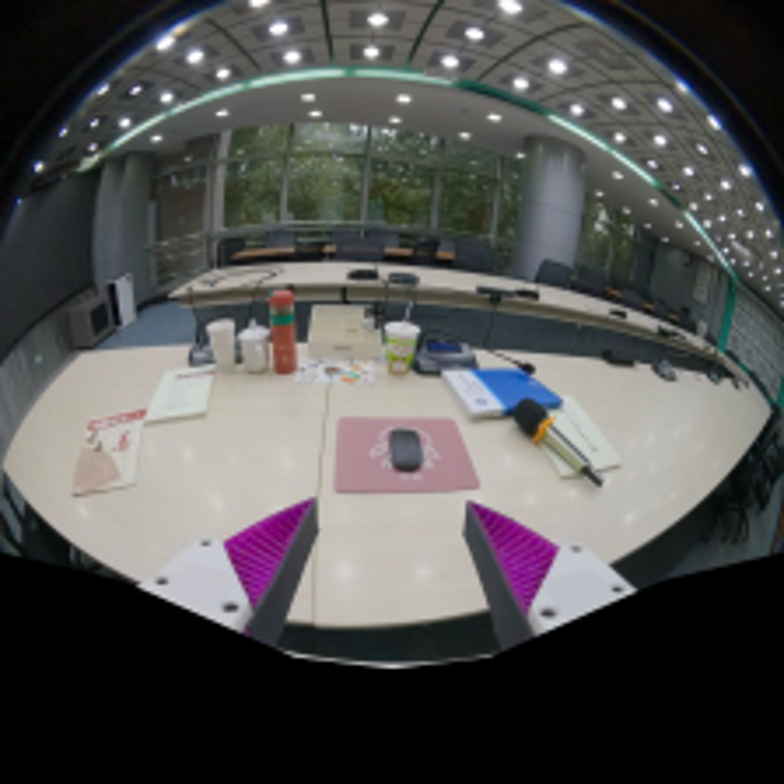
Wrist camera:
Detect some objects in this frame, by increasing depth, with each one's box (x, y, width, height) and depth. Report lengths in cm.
- pink mouse pad: [336, 416, 144, 78]; 55.6 cm
- black computer mouse: [388, 427, 36, 45]; 57.8 cm
- black microphone: [511, 399, 91, 87]; 63.5 cm
- white notepad: [147, 368, 67, 56]; 65.7 cm
- white notepad: [546, 396, 74, 80]; 69.7 cm
- red bottle: [270, 290, 28, 84]; 71.4 cm
- white cup: [206, 318, 28, 53]; 71.4 cm
- white cup: [238, 322, 32, 52]; 73.3 cm
- blue book: [441, 368, 123, 48]; 76.9 cm
- white cup: [385, 322, 35, 52]; 77.4 cm
- black microphone: [189, 287, 25, 81]; 80.9 cm
- colorful sticker sheet: [294, 360, 80, 25]; 82.5 cm

